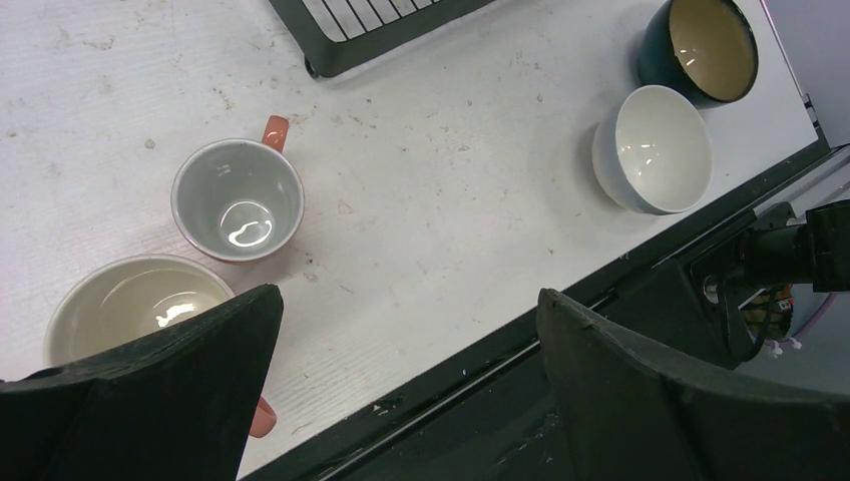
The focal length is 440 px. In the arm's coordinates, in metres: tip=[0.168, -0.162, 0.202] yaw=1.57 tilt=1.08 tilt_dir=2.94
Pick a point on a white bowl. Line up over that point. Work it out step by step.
White bowl: at (657, 148)
Going straight down, the gripper lands at: (326, 306)
Error right in the image ≈ 0.308 m
Error up in the image ≈ 0.158 m
Image right, in the arm's axes = (cos(yaw), sin(yaw)) = (cos(1.57), sin(1.57)) = (0.001, 1.000)
Image up, in the arm's axes = (-sin(yaw), cos(yaw)) = (-1.000, 0.001)
Move = error right · image right + error up · image up = 0.308 · (0.001, 1.000) + 0.158 · (-1.000, 0.001) = (-0.158, 0.308) m
New position = tip + move = (0.168, -0.162) + (-0.158, 0.308) = (0.010, 0.146) m
Distance to move = √((-0.158)² + 0.308²) = 0.346 m
Lined up before moving (within 0.02 m)? 0.346 ≥ 0.02, so no
